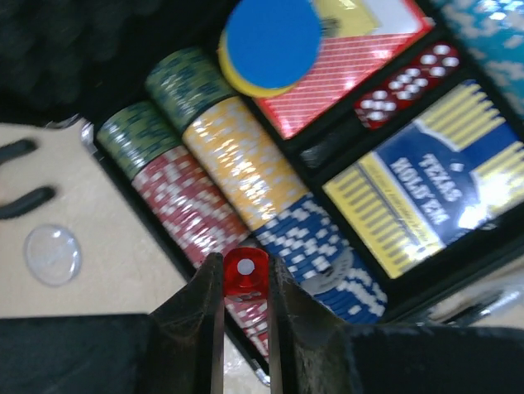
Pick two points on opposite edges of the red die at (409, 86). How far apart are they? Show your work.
Actual span: about 1.8 cm
Endpoints: (398, 71), (418, 98)
Apparent span = sqrt((418 - 398)^2 + (98 - 71)^2) = 34 px
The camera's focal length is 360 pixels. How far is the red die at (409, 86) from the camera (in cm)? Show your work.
Depth = focal length * actual span / apparent span = 360 * 1.8 / 34 = 19.1 cm
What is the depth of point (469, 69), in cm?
17.7
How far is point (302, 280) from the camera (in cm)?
19.4
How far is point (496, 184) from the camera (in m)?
0.18
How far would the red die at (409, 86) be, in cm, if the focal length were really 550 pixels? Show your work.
Depth = focal length * actual span / apparent span = 550 * 1.8 / 34 = 29.1 cm
